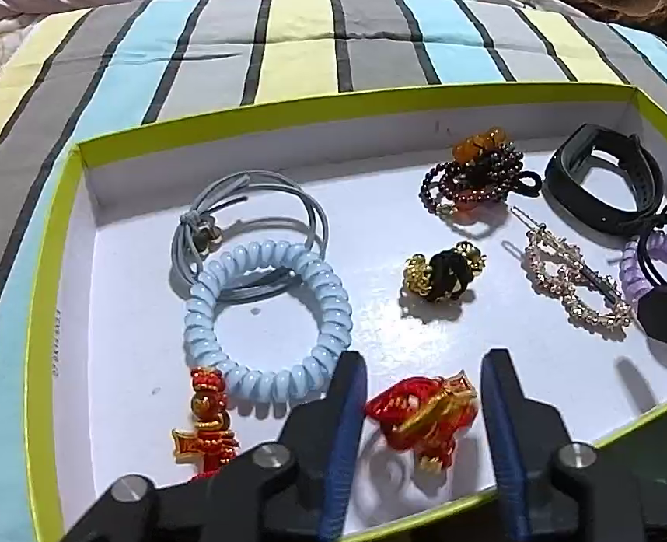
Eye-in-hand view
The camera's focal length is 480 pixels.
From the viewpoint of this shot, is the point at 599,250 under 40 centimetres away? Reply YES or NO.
YES.

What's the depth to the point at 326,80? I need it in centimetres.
Roughly 24.8 centimetres.

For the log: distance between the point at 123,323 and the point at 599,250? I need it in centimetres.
Around 18.5 centimetres.

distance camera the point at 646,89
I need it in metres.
About 0.274 metres from the camera.

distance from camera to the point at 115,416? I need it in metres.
The camera is 0.134 metres from the point at 115,416.

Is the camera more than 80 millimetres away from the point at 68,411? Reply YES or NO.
YES.

